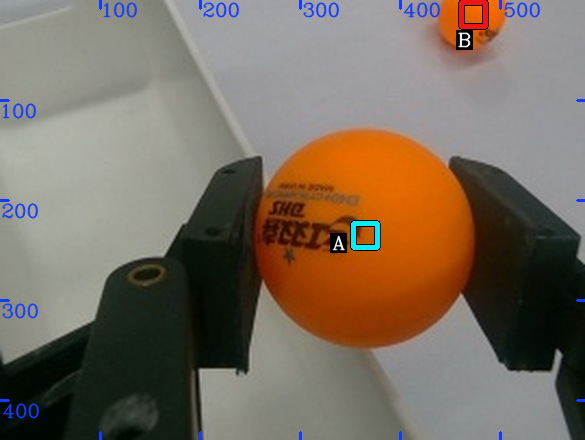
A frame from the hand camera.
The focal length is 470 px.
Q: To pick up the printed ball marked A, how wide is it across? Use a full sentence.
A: The true width of the printed ball marked A is 4.1 cm.
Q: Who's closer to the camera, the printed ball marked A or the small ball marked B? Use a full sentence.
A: Between the printed ball marked A and the small ball marked B, the one more in the foreground is the printed ball.
